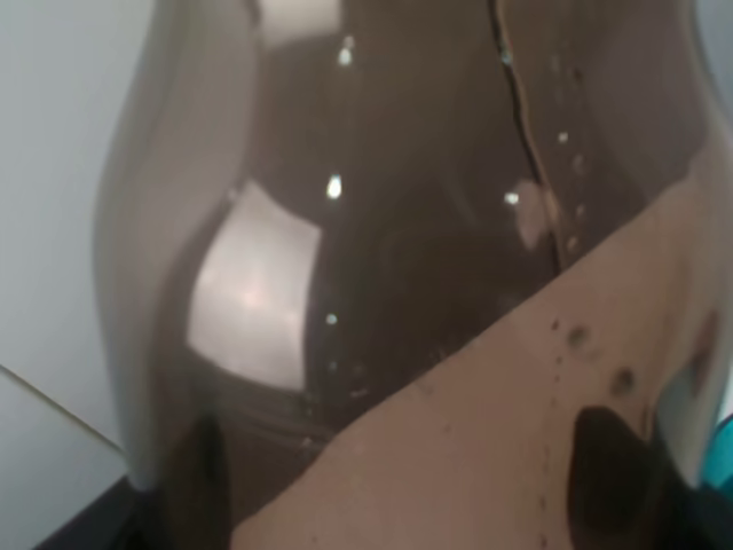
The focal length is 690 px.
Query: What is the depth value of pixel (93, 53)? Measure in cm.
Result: 36.2
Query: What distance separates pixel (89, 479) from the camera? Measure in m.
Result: 0.544
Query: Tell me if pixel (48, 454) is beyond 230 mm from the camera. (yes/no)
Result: yes
